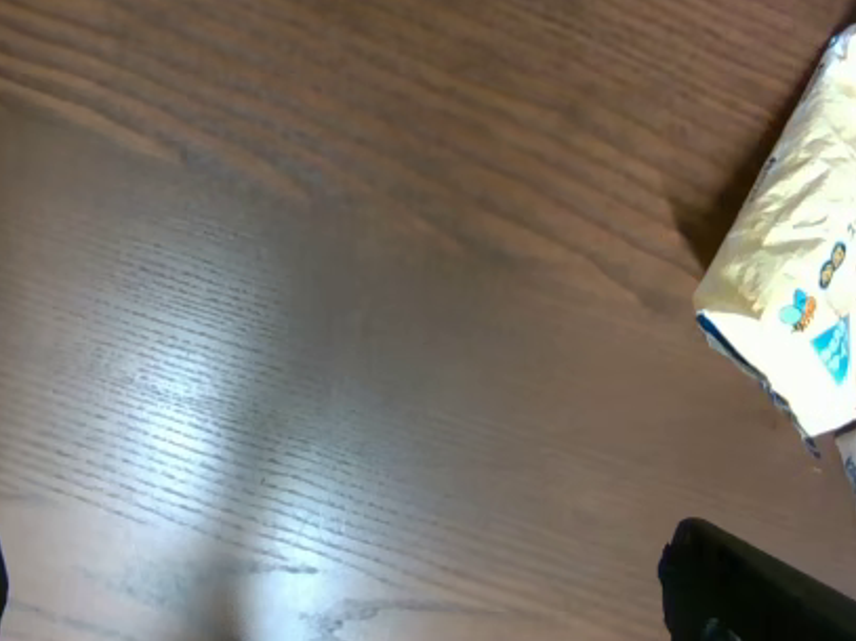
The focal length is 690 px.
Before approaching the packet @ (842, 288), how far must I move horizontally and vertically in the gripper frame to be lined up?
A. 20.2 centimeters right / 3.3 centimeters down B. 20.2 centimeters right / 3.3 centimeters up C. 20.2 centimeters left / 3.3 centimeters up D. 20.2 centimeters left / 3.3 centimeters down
A.
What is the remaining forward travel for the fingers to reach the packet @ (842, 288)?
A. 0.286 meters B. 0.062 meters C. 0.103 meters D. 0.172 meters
D.
